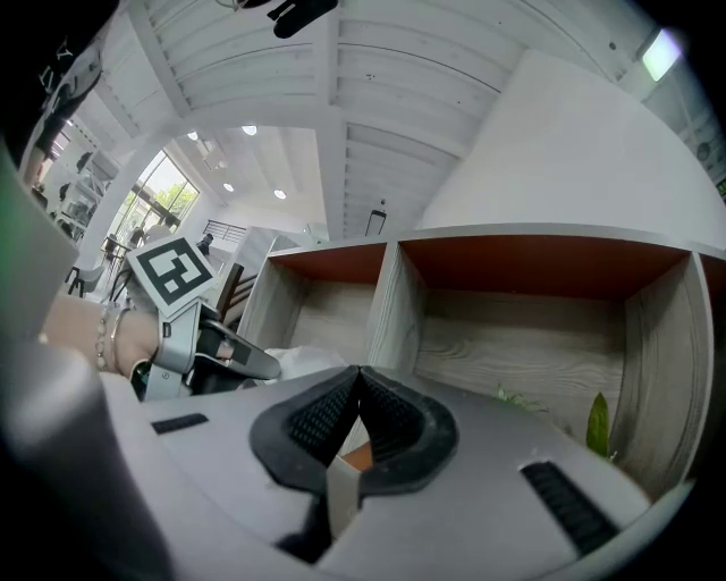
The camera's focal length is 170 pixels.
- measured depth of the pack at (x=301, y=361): 0.2 metres
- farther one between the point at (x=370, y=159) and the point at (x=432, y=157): the point at (x=370, y=159)
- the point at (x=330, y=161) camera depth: 1.6 metres
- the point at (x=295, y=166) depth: 2.8 metres
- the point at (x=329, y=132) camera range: 1.2 metres
